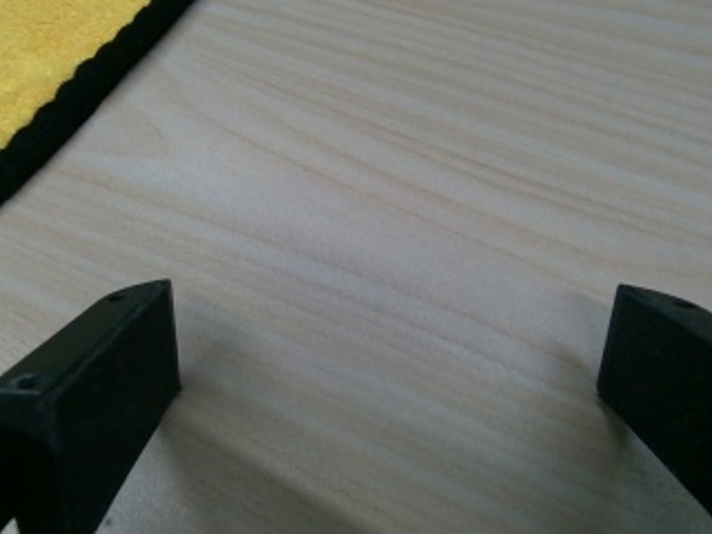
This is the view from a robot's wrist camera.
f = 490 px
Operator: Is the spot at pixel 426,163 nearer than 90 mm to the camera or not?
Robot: nope
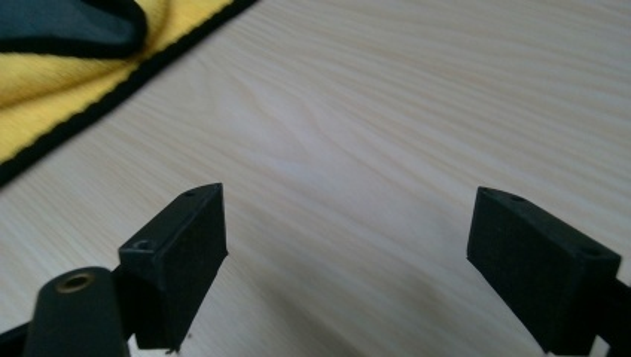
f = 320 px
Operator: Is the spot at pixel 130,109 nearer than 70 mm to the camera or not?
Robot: nope
